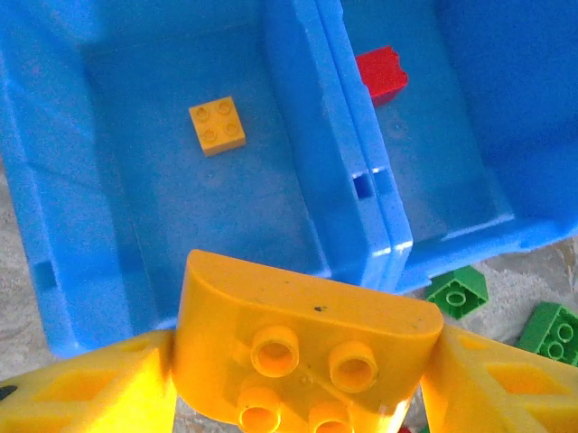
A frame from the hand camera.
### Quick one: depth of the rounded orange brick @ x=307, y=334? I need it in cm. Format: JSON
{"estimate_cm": 7.5}

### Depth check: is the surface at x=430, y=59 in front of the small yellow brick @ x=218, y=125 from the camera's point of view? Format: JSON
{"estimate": false}

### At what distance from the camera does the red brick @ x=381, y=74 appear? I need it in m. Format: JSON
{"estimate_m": 0.252}

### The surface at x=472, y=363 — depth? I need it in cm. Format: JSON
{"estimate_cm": 6.9}

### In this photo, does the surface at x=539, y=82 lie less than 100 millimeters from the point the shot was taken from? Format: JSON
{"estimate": false}

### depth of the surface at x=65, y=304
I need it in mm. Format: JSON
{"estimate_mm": 145}

